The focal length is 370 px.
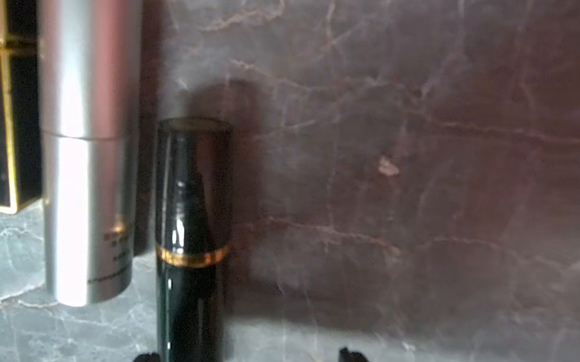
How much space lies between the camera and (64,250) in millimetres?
92

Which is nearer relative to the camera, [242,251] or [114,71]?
[114,71]

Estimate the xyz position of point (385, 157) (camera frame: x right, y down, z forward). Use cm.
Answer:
(2.5, -0.6, 10.5)

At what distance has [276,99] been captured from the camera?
0.327ft

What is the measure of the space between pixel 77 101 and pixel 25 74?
1.6 cm

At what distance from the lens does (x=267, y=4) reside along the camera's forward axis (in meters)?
0.093

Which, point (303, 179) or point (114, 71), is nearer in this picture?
point (114, 71)

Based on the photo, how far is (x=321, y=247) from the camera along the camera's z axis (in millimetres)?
113

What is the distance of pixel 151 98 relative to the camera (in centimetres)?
10.0

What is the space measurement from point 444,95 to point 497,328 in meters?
0.068

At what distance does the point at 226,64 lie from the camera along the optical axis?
0.318ft

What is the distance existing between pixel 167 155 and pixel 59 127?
0.026 metres

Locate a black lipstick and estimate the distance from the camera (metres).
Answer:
[189, 265], 0.094 metres

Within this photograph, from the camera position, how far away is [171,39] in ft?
0.312

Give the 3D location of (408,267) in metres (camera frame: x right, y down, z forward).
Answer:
(0.034, 0.023, 0.114)

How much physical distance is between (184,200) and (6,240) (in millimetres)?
72

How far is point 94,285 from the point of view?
0.095 metres

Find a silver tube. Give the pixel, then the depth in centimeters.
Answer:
(88,140), 8.3 centimeters
